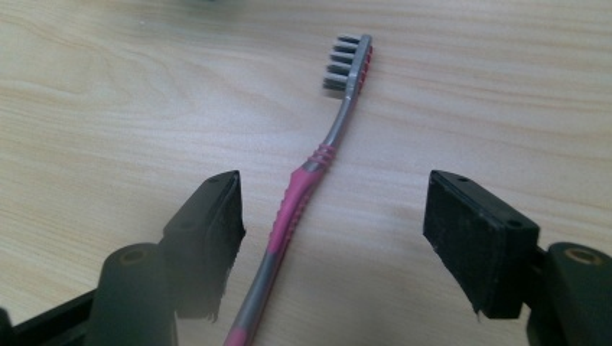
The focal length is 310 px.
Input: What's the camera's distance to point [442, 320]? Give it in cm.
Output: 12.5
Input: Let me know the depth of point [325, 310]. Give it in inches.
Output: 5.2
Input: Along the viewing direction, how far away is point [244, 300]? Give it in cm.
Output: 12.9
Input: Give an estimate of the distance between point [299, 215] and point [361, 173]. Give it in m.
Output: 0.034
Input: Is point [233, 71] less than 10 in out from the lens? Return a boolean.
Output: true
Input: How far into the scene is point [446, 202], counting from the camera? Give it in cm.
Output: 8.7
